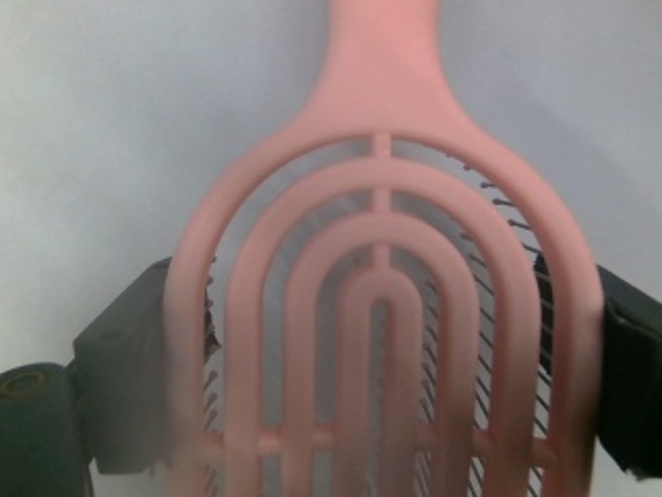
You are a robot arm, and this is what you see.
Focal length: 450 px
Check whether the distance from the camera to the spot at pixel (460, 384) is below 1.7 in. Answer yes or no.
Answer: no
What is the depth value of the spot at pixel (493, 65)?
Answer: The photo places the spot at pixel (493, 65) at a depth of 4.7 in.
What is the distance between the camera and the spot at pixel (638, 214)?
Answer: The spot at pixel (638, 214) lies at roughly 5.0 in from the camera.
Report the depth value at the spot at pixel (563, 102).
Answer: The scene depth at the spot at pixel (563, 102) is 4.8 in.
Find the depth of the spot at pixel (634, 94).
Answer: Seen from the camera, the spot at pixel (634, 94) lies at a depth of 4.8 in.
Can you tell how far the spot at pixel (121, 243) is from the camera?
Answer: Relative to the camera, the spot at pixel (121, 243) sits at a depth of 5.0 in.
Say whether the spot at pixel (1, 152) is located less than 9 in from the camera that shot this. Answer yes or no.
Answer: yes
